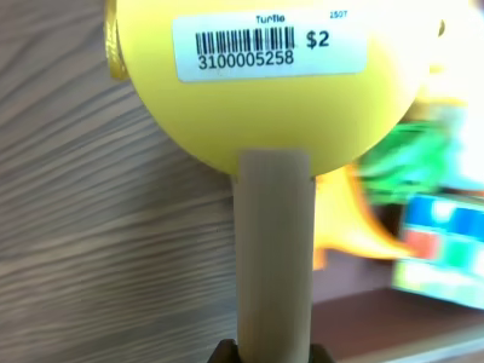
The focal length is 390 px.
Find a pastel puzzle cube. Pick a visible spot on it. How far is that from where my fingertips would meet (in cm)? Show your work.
Where the fingertips would meet: pixel (272, 358), depth ≈ 9.5 cm
Pastel puzzle cube: pixel (466, 240), depth ≈ 21.1 cm
Forward = object depth - fingertip depth = 21.1 - 9.5 = 11.6 cm
Right of the fingertips ≈ 10.3 cm
Down from the fingertips ≈ -2.2 cm
Total distance = √(forward² + right² + down²) = √(11.6² + 10.3² + (-2.2)²) = 15.7 cm
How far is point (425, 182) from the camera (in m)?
0.210
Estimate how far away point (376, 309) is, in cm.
25.1
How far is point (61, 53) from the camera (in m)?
0.234
